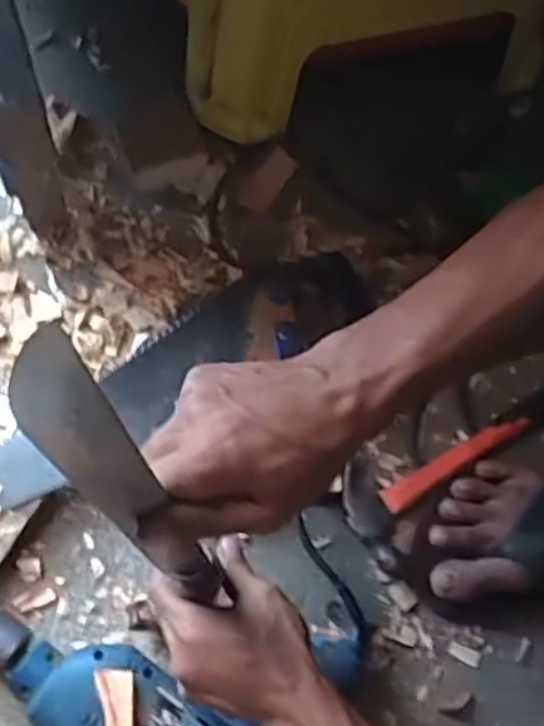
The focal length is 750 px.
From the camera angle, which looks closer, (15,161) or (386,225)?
(15,161)

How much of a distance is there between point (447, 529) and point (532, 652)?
4.82 inches

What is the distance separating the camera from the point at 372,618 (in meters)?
0.627

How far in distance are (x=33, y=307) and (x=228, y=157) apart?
242 mm

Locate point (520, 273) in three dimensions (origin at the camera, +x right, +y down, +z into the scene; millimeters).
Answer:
(124, -44, 391)

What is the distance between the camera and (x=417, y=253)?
73.9 cm

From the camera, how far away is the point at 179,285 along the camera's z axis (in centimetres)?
70.8

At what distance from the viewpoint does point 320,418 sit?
366 millimetres

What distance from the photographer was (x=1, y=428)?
64.6 centimetres

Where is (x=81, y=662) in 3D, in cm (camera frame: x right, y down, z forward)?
(-14.3, 22.4, 54.3)

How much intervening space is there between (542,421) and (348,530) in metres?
0.208

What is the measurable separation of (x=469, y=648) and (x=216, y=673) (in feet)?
0.848

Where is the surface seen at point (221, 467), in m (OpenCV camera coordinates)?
(-0.023, 0.049, 0.345)

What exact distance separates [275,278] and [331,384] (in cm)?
33.2

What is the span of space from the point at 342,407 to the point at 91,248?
420 millimetres

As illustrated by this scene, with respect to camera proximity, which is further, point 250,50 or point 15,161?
point 250,50

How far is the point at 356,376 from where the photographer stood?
1.244ft

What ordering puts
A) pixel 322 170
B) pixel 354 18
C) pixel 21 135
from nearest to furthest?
pixel 21 135 < pixel 354 18 < pixel 322 170

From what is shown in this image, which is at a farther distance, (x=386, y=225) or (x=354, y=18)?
(x=386, y=225)

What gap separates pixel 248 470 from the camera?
13.72 inches

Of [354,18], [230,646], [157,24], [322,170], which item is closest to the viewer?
[230,646]

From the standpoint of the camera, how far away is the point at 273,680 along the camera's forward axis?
46.0cm

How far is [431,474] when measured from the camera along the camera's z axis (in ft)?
2.143
